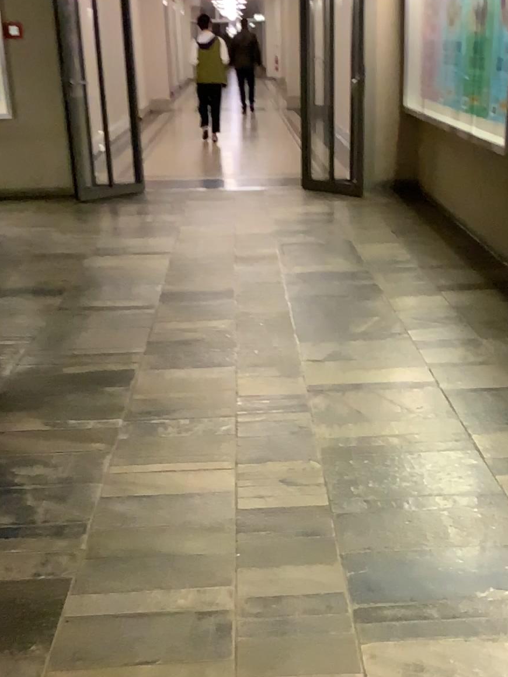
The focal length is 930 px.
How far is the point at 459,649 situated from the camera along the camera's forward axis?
220cm

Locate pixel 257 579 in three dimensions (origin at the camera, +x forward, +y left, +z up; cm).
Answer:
(254, -1, -67)

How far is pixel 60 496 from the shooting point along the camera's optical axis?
3.07 m

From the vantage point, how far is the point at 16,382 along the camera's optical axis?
13.5ft

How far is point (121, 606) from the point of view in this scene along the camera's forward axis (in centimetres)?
245

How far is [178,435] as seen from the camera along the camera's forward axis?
3516mm

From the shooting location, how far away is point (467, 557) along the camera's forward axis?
2610 millimetres

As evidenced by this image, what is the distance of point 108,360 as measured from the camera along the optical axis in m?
4.34

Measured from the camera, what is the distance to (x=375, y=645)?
7.33ft

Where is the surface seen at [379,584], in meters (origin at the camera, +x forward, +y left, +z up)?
(2.50, -0.35, -0.68)

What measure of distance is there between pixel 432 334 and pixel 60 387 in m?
1.83

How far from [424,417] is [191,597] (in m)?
1.45

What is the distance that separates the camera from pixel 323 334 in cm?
461

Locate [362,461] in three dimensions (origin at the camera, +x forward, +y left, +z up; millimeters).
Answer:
(3232, -383, -435)
